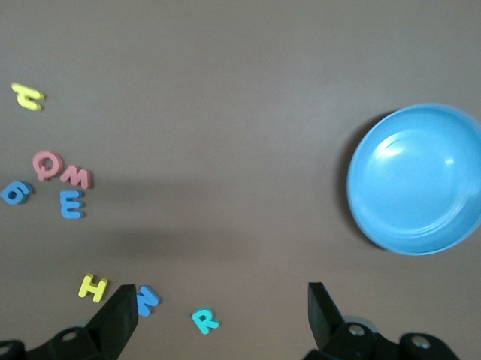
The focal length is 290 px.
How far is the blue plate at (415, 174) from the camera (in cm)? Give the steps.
Real span ≈ 19.5 cm
Edges: (414, 106), (414, 254)
Span in the image = 254 - 106 = 148 px
Distance = focal length * real span / span in the image = 290 * 19.5 / 148 = 38.2 cm
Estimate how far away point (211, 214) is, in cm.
39.1
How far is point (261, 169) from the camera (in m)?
0.39
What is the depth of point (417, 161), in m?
0.39
